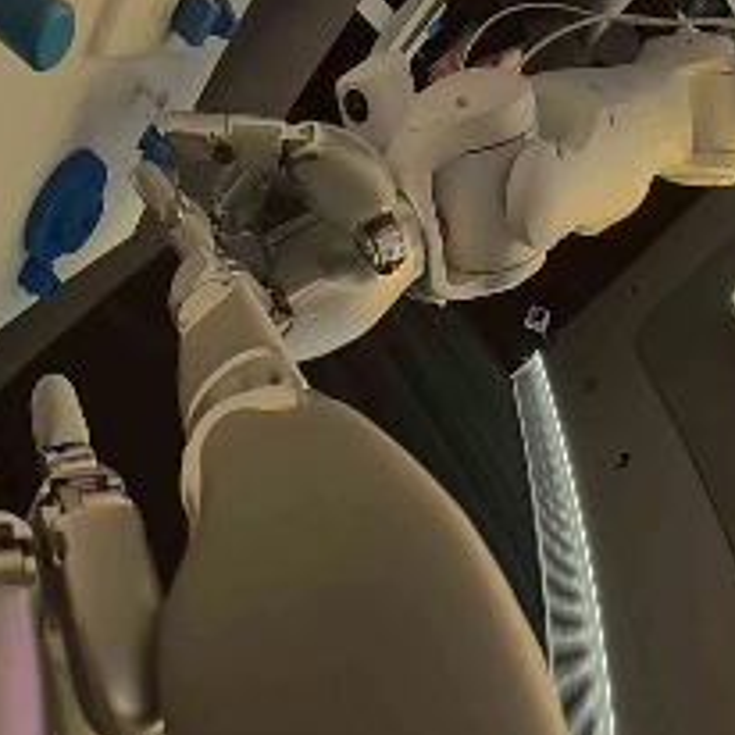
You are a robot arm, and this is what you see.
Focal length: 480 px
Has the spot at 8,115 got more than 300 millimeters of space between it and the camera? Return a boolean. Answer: false
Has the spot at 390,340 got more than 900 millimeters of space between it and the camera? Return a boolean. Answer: true
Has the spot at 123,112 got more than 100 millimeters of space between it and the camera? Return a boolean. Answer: true
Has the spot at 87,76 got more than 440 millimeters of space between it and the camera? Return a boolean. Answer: false
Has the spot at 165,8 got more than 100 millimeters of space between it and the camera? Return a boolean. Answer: true
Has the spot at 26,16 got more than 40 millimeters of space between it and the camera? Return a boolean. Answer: true
